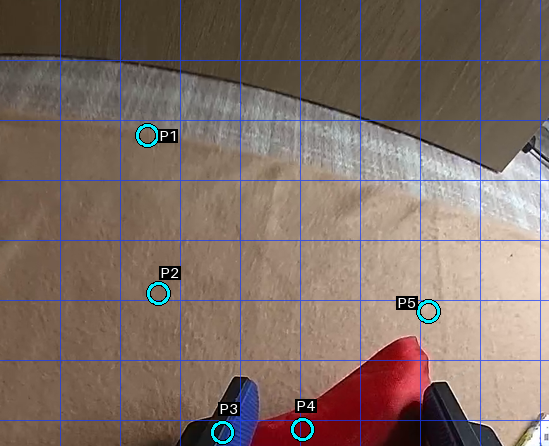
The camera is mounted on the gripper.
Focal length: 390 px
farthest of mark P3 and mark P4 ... Mark P4.
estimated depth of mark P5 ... 0.193 m.
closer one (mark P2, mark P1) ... Mark P2.
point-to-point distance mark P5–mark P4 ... 0.112 m.
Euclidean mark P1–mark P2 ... 0.090 m.
